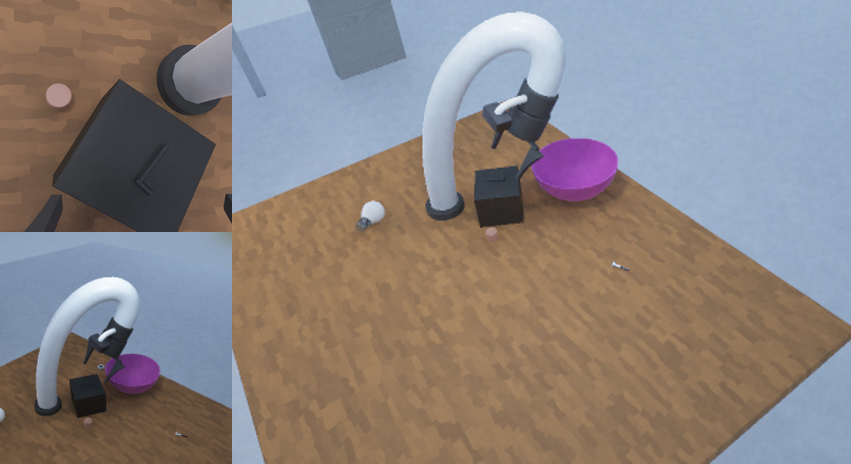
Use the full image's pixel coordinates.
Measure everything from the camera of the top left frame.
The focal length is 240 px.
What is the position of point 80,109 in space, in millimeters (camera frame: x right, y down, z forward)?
(-39, -7, 269)

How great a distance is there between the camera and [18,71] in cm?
25.9

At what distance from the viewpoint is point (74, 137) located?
26.4 cm

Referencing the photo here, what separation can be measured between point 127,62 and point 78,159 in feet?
0.50

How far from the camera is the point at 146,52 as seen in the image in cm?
29.9

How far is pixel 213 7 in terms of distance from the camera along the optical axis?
336 millimetres

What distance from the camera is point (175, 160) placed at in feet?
0.66

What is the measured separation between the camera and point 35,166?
0.822 ft

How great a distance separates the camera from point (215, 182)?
0.30m

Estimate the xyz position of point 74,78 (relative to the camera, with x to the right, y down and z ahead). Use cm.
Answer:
(-4.6, -4.3, 27.2)

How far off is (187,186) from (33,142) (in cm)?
16.0

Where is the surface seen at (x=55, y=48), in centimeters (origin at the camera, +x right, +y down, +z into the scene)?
(-6.7, -7.5, 27.2)

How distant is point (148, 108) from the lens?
0.661 ft

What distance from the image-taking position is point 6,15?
264 millimetres
